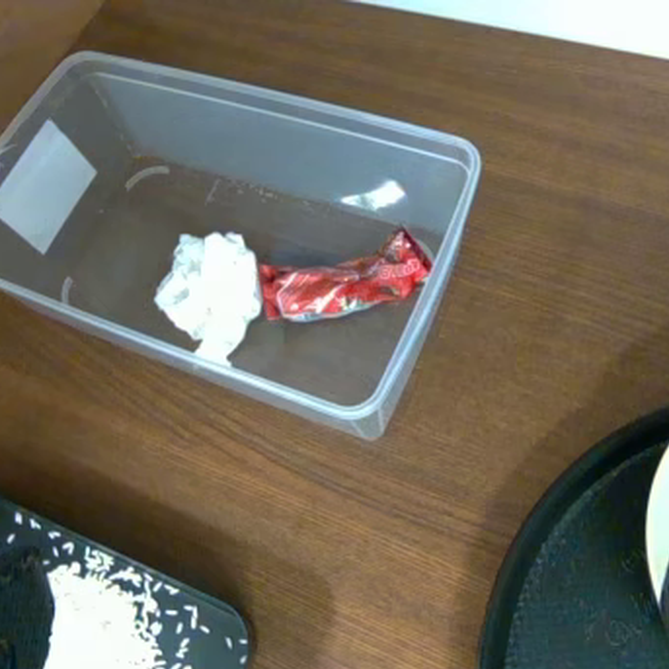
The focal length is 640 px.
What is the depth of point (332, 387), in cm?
43.3
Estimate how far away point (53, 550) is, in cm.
41.2
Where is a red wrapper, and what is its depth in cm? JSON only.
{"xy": [332, 291], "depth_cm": 43.0}
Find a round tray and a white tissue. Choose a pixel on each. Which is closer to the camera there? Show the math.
Round tray: pixel (576, 646), depth ~ 35.2 cm
White tissue: pixel (207, 299), depth ~ 44.4 cm
Comparison: 35.2 < 44.4
Closer: round tray
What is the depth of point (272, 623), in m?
0.381
